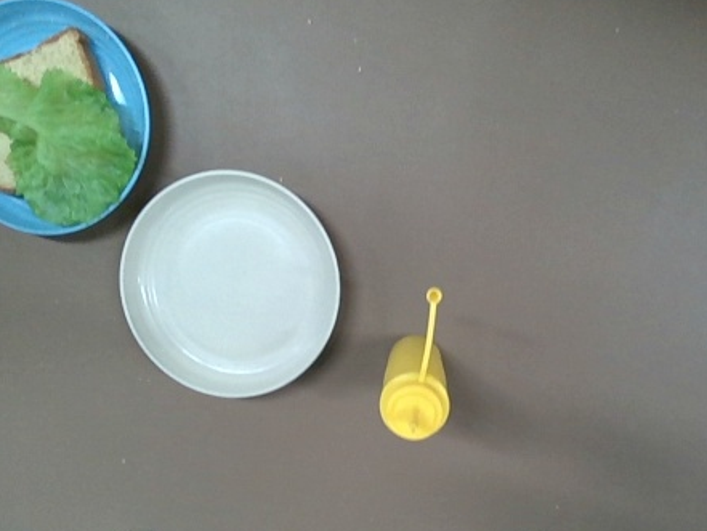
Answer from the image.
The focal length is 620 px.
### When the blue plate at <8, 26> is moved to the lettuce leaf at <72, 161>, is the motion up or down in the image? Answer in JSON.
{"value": "down"}

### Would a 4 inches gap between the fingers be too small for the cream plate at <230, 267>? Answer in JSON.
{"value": true}

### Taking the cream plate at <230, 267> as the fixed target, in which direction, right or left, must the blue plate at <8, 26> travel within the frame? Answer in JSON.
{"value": "right"}

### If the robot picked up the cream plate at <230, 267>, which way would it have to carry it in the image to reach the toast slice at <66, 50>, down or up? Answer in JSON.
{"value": "up"}

